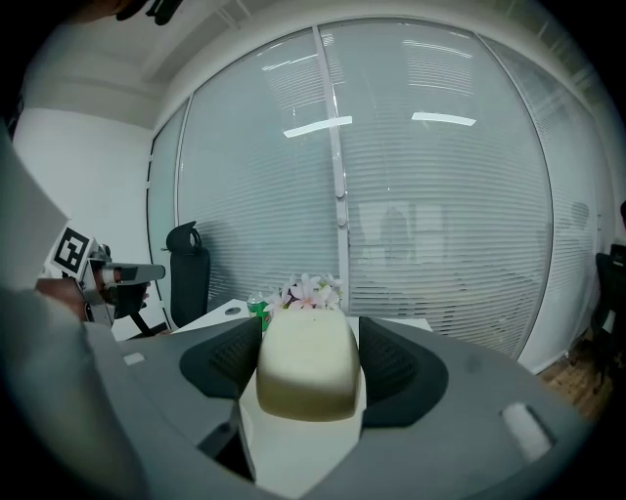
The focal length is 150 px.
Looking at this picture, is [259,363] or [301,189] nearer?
[259,363]

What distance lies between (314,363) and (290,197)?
557 mm

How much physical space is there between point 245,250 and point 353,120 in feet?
2.29

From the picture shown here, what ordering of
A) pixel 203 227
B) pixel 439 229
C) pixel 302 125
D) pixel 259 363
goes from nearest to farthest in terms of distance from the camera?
1. pixel 259 363
2. pixel 439 229
3. pixel 302 125
4. pixel 203 227

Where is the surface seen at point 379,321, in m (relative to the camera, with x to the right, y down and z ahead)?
(0.036, 0.041, 0.072)

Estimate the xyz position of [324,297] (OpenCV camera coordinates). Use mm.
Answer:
(24, 103, 296)

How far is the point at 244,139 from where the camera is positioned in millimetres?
580

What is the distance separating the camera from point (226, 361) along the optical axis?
0.167 ft

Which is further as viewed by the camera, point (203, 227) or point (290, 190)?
point (203, 227)

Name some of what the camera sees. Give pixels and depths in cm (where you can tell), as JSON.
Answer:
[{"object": "bun", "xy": [310, 366], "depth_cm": 6.0}, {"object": "glass wall", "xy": [440, 216]}]

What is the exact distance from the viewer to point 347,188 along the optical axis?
47.5 centimetres

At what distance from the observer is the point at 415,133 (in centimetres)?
37.0

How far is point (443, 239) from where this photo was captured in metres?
0.40

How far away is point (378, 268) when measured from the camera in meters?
0.48

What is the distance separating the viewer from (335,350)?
6.7 centimetres

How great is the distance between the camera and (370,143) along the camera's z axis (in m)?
0.43

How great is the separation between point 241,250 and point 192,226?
0.28 metres

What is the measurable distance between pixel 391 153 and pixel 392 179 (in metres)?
0.09
